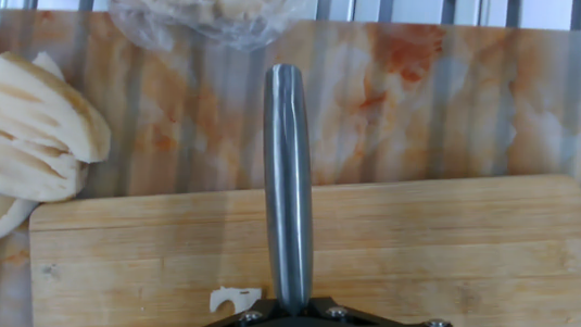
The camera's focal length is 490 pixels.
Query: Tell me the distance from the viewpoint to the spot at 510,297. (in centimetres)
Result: Relative to the camera, the spot at 510,297 sits at a depth of 28.4 centimetres.
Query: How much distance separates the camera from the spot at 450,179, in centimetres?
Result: The distance from the camera to the spot at 450,179 is 29.3 centimetres.
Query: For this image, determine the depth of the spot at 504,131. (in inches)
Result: From the viewpoint of this photo, the spot at 504,131 is 12.1 inches away.
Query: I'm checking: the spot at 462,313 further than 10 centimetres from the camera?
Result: yes
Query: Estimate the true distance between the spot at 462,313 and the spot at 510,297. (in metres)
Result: The spot at 510,297 lies at a distance from the spot at 462,313 of about 0.030 metres.
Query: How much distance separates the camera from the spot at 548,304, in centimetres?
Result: From the viewpoint of this photo, the spot at 548,304 is 28.2 centimetres away.
